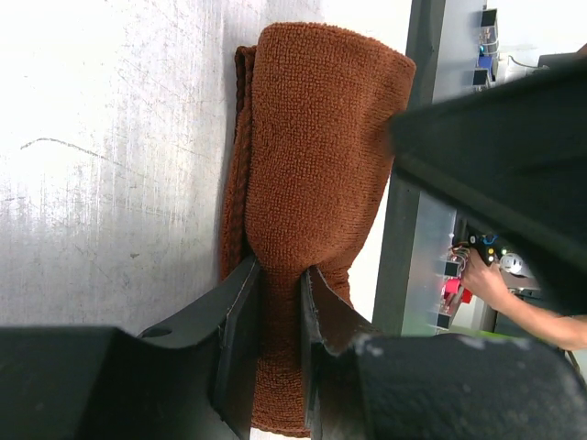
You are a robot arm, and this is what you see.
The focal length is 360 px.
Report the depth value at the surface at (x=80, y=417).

Approximately 3.0 centimeters

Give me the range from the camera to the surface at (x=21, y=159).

Approximately 8.4 centimeters

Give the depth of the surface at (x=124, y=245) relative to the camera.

Approximately 11.0 centimeters

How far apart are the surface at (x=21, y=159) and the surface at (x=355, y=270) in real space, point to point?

Approximately 24.4 centimeters

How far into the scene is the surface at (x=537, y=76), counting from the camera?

Approximately 9.6 centimeters

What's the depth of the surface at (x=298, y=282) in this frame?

Approximately 11.2 centimeters

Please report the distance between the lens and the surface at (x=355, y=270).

Approximately 29.2 centimeters

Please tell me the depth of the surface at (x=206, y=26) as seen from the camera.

Approximately 12.5 centimeters

